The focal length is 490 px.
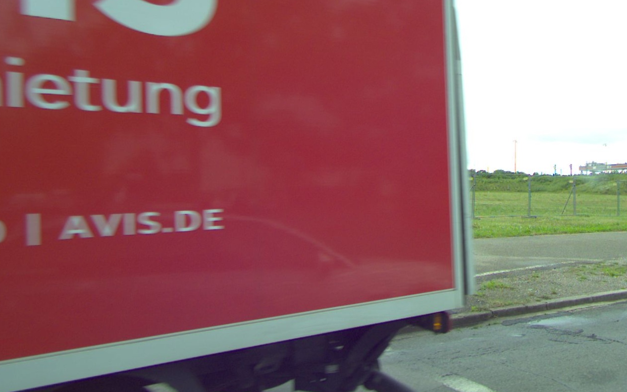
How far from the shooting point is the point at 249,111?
6.72ft

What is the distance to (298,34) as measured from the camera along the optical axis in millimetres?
2133

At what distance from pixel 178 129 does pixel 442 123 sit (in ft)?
4.31

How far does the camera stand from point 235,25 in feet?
6.63

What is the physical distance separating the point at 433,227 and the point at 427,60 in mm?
825

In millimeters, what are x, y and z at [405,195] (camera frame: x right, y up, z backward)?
(458, 4, -2376)

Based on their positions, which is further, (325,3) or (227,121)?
(325,3)

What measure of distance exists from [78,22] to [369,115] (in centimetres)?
123

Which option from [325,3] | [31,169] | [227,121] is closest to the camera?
[31,169]

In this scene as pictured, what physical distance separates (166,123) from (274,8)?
664mm

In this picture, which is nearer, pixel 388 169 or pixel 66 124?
pixel 66 124

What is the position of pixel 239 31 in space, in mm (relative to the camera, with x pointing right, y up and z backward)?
(-304, 658, -2040)

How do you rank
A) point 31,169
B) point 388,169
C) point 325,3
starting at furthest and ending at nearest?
point 388,169, point 325,3, point 31,169

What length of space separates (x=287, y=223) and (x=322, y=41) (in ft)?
2.63

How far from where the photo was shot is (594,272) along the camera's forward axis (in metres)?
8.35

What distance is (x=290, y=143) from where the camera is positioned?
2.12m

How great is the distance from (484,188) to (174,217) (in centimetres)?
161

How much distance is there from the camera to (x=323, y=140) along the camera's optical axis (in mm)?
2198

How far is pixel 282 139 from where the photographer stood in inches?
83.3

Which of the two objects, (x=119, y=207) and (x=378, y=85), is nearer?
(x=119, y=207)

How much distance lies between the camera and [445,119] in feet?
8.16

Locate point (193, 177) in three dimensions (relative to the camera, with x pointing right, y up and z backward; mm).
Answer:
(-464, 71, -1956)

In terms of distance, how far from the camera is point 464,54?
8.30 feet
